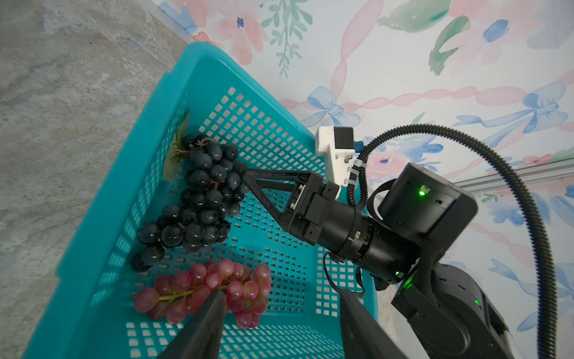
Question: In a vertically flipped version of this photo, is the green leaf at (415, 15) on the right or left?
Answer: right

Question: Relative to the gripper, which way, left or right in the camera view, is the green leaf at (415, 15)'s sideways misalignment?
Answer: right

